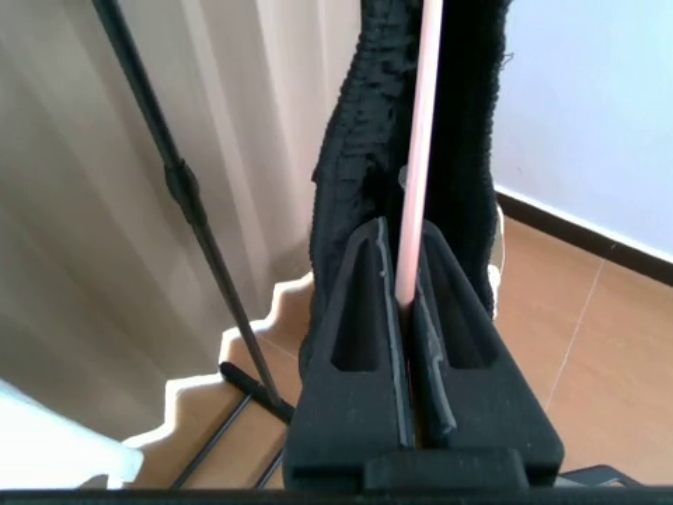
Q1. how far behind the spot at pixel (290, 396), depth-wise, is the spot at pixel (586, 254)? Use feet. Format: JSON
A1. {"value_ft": 0.7}

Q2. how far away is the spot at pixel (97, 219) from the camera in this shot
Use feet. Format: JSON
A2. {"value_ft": 2.4}

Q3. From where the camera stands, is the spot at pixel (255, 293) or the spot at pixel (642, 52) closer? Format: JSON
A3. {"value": "spot at pixel (642, 52)"}

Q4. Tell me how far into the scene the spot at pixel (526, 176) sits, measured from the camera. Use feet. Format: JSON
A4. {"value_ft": 4.6}

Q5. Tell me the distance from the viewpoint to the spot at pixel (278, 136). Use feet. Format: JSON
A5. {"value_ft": 3.4}

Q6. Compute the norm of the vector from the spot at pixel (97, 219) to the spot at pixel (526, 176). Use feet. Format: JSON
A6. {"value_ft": 3.9}

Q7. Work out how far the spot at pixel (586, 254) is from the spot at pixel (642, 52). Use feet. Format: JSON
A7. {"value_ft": 2.2}

